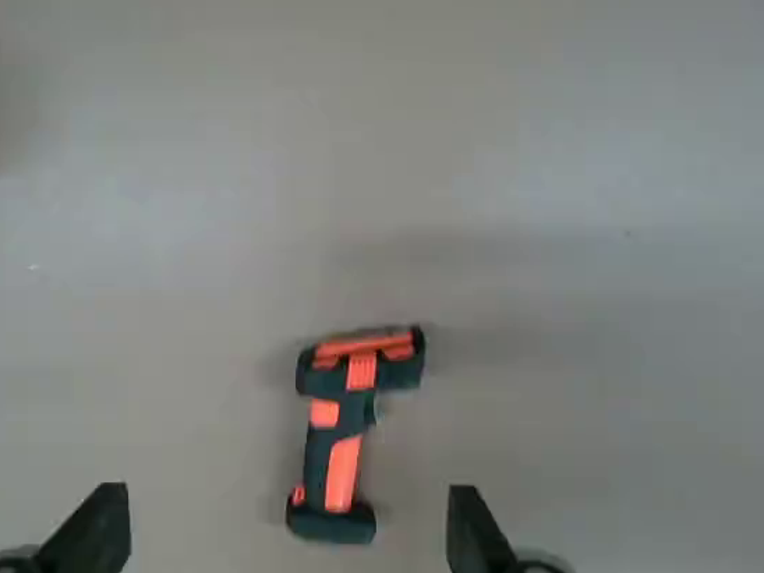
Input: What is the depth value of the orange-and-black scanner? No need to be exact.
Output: 16 inches.
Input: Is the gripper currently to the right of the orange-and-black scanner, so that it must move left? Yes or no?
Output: No.
